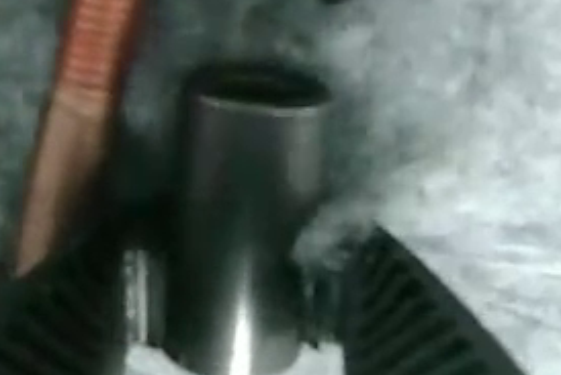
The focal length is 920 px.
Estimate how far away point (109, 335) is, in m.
0.099
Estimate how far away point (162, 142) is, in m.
0.121
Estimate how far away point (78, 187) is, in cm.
11.6
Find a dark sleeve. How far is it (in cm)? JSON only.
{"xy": [246, 154], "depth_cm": 10.2}
